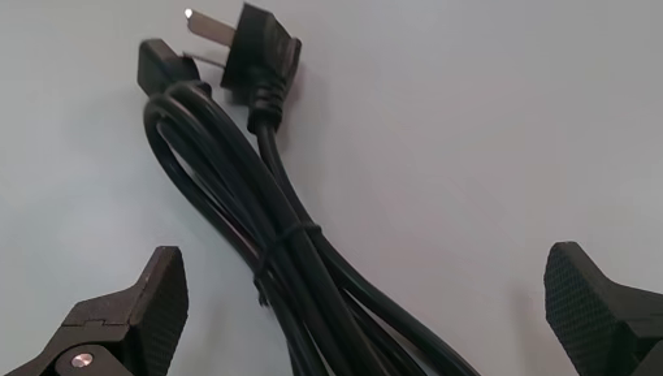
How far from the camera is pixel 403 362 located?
17.3cm

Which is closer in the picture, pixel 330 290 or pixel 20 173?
pixel 330 290

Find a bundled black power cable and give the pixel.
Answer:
(321, 292)

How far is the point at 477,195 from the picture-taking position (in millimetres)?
211

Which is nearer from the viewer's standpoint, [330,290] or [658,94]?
[330,290]

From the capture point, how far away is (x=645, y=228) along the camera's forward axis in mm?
195

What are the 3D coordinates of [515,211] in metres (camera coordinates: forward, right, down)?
(0.206, 0.067, 0.009)

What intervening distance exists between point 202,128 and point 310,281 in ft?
0.21

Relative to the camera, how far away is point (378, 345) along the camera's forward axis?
0.18 meters

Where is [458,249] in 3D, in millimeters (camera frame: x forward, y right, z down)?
(201, 45, 22)

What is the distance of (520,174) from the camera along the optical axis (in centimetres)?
21.3

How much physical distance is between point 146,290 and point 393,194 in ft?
0.36

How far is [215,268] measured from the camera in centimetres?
21.0

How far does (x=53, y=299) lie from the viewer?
21.2 centimetres

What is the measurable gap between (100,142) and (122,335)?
0.512 ft

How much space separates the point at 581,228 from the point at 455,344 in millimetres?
62

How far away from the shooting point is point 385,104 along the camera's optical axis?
0.24 m

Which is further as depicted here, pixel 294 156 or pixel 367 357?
pixel 294 156
